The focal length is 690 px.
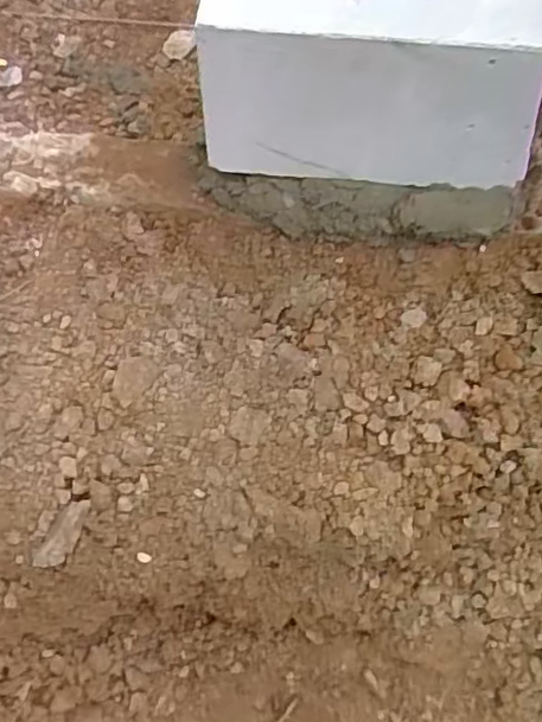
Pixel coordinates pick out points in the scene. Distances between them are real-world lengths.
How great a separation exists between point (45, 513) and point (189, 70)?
2.014 ft

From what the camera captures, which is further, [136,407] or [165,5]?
[165,5]

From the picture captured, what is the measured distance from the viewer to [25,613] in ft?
2.525

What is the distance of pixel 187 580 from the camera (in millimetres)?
766

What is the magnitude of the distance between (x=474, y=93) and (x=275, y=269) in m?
0.296

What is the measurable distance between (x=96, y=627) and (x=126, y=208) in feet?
1.657

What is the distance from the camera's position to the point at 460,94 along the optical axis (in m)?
0.682

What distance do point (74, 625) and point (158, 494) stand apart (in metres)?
0.190

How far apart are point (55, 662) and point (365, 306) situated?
0.546m

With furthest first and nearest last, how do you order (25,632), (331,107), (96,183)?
(96,183), (25,632), (331,107)

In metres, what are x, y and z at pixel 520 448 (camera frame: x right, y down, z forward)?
(0.262, 0.092, 0.729)

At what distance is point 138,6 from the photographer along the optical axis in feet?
3.337

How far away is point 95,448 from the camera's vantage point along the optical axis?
0.767 meters

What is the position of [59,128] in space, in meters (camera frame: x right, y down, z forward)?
(-0.287, -0.316, 0.934)

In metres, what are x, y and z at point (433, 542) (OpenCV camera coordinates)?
(0.173, 0.193, 0.739)

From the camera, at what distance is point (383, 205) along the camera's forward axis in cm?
79.4

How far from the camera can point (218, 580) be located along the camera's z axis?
74.3 centimetres

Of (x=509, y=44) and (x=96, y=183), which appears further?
(x=96, y=183)

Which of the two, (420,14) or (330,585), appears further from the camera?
(330,585)

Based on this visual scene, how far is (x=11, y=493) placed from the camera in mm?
762

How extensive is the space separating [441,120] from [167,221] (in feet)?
1.135

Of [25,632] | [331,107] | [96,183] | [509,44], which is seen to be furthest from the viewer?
[96,183]

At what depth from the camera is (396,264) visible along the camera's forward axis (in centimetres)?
82.0
